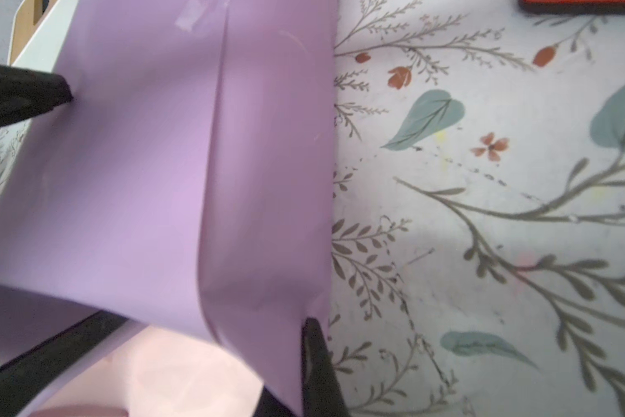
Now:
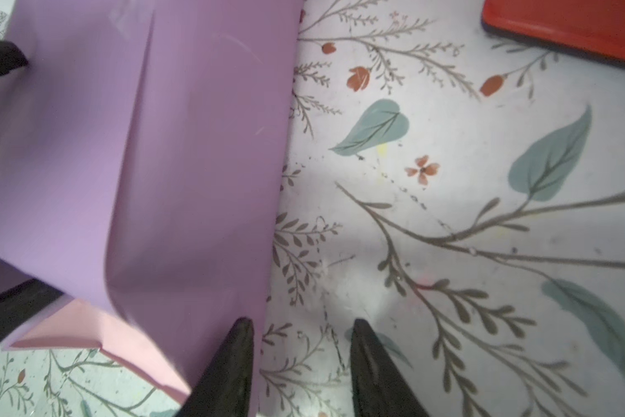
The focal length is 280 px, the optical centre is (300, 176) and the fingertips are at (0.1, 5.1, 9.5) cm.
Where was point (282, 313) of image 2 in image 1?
[356, 331]
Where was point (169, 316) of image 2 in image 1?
[261, 331]
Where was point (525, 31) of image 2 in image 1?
out of view
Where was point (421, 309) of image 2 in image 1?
[529, 294]
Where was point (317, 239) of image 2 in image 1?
[385, 241]
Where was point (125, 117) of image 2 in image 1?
[207, 113]
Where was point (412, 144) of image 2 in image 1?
[472, 125]
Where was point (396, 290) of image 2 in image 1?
[492, 278]
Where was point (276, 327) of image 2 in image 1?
[351, 350]
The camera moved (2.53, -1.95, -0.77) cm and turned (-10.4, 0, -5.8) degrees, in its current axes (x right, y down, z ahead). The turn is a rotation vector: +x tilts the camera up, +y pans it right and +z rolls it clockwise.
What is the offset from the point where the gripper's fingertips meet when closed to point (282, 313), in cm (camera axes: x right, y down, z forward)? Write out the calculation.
Match in image 1: (356, 331)
Lens distortion: small
Without the rotation = (356, 331) rotated by (10.4, 0, 5.8) degrees = (339, 274)
Disparity in x = 339 - 282 = 57 px
Pixels from centre = 339 - 300 = 39 px
Depth = (focal length * move right - pixels from centre * move ahead) / disparity = (280 * 2.53 - 39 * (-0.77)) / 57 = (708.4 - (-30.03)) / 57 = 738.43 / 57 = 13.0 cm
Right of the camera: about -0.9 cm
Down from the camera: about 5.9 cm
Offset = (right, down, depth) - fingertips = (-0.9, 5.9, 13.0) - (0.1, 5.1, 9.5) = (-1.0, 0.8, 3.5) cm
Is that point where the fingertips would close? no
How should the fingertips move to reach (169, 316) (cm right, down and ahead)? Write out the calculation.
Match in image 1: (261, 331)
Lens distortion: small
Without the rotation = (261, 331) rotated by (10.4, 0, 5.8) degrees = (252, 266)
Disparity in x = 252 - 169 = 83 px
Pixels from centre = 252 - 300 = -48 px
Depth = (focal length * move right - pixels from centre * move ahead) / disparity = (280 * 2.53 - (-48) * (-0.77)) / 83 = (708.4 - 36.96) / 83 = 671.44 / 83 = 8.1 cm
Right of the camera: about -3.8 cm
Down from the camera: about 3.8 cm
Offset = (right, down, depth) - fingertips = (-3.8, 3.8, 8.1) - (0.1, 5.1, 9.5) = (-3.9, -1.3, -1.4) cm
Is that point where the fingertips would close? maybe
